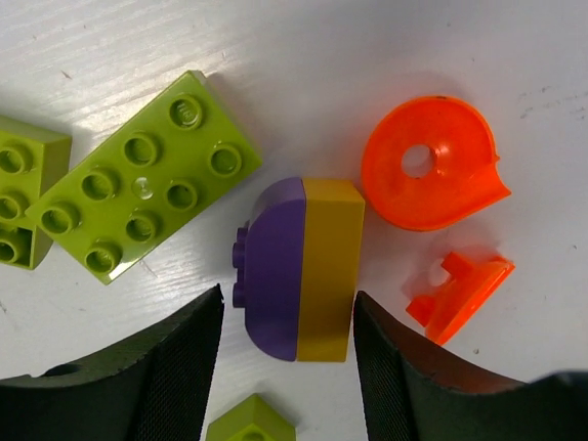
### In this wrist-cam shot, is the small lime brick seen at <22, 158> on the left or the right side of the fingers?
Easy: left.

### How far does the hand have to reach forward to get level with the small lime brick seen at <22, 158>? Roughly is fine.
I'd say 19 mm.

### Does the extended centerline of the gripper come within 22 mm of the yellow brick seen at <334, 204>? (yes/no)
No

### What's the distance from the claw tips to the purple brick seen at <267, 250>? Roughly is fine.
25 mm.

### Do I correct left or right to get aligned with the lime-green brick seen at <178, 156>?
Left!

